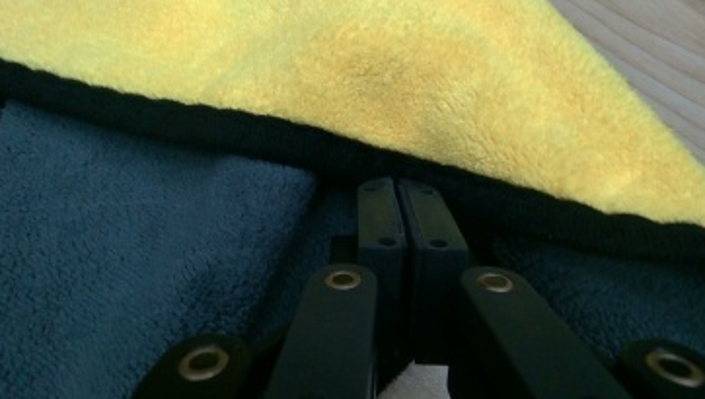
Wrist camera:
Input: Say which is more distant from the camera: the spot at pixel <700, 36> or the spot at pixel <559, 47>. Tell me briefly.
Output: The more distant is the spot at pixel <700, 36>.
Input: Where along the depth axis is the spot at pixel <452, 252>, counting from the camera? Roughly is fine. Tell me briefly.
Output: Estimated at 3 inches.
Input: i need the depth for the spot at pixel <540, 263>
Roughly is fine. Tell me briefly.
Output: The spot at pixel <540, 263> sits about 4 inches away.
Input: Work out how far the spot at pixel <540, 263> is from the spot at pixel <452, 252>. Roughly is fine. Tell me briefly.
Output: Somewhere around 1 inch.
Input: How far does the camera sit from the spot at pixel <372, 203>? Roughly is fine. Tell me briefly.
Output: Its depth is about 3 inches.
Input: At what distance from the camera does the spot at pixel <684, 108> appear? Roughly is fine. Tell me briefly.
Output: Its depth is about 6 inches.
